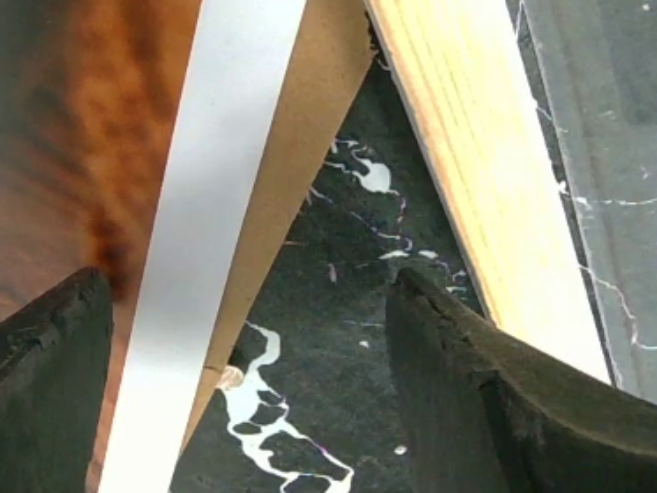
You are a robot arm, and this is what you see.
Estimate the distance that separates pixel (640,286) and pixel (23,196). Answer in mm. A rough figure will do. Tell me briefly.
The distance is about 128 mm.
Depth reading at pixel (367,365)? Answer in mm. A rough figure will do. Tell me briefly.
Around 174 mm.
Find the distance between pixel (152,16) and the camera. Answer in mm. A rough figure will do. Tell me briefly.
Somewhere near 115 mm.
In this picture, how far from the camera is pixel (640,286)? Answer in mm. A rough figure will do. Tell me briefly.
Looks like 169 mm.
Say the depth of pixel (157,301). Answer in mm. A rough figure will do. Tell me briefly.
152 mm or so.
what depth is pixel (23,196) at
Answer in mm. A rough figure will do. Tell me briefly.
Roughly 134 mm.
